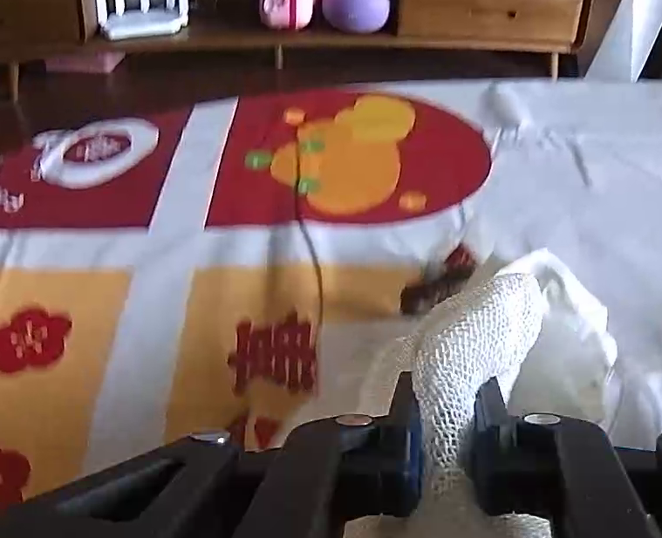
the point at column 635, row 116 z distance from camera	0.54m.
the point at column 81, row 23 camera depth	1.48m.
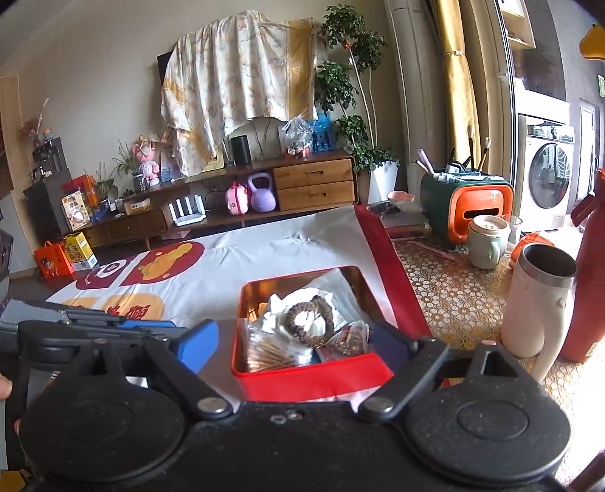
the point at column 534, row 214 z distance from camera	1.34m.
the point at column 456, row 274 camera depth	0.44m.
